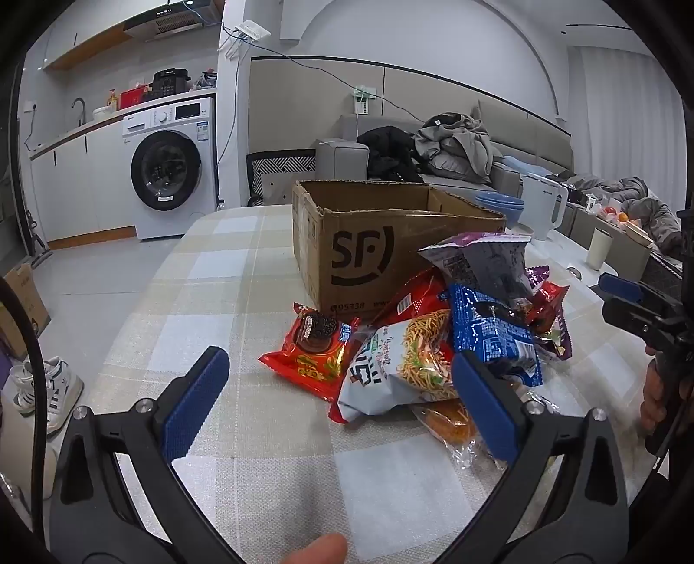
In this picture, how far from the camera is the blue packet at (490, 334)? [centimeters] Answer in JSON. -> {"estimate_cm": 17.4}
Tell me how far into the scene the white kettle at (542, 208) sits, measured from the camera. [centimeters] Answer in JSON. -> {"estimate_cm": 92.0}
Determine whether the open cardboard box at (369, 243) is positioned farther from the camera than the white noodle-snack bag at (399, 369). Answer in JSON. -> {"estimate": true}
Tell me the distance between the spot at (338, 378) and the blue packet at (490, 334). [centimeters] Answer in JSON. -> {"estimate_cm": 13.4}
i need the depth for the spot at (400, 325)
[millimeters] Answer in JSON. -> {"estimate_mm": 213}
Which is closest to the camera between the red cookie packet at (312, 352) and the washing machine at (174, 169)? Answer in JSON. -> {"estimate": "red cookie packet"}
